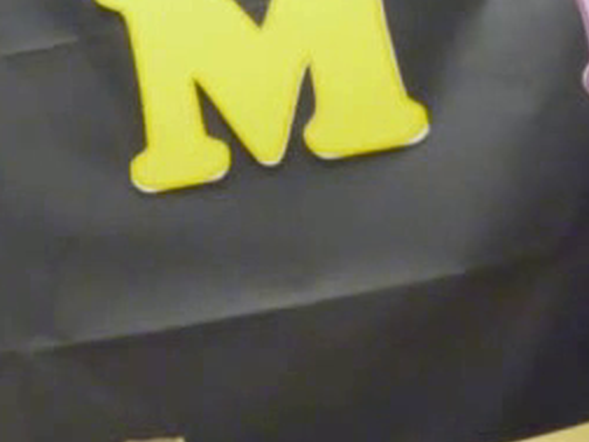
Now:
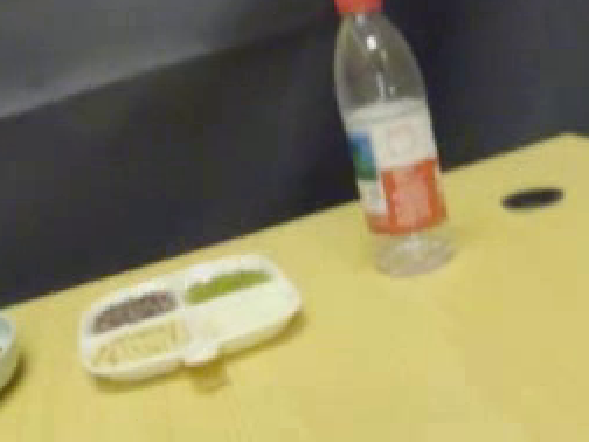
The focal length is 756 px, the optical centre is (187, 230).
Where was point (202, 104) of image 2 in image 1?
[448, 312]
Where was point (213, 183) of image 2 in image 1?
[446, 387]
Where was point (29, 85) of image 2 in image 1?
[293, 279]
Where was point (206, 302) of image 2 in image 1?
out of view
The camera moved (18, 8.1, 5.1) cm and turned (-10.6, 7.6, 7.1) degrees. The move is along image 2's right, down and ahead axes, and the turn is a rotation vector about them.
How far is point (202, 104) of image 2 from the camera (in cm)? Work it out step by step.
In image 1: (448, 312)
Lens distortion: too large to triangulate
Depth by eye ~ 84.3 cm
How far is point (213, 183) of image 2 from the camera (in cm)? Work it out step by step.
In image 1: (446, 387)
Lens distortion: too large to triangulate
Depth by eye ~ 86.6 cm
